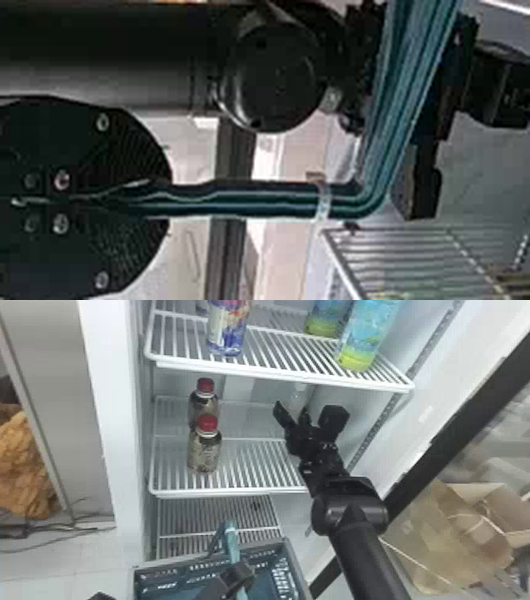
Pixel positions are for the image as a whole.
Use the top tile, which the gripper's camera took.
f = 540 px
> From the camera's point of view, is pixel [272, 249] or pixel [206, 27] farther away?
pixel [272, 249]
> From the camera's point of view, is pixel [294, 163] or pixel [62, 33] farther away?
pixel [294, 163]
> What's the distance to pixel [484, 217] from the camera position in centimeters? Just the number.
65.3
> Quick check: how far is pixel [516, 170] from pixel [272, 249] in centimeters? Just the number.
31.8
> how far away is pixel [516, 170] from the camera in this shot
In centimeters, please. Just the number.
63.3
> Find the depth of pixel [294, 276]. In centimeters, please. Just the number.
62.7
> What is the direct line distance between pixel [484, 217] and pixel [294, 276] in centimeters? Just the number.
25.6
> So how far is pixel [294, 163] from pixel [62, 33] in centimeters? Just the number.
30.4
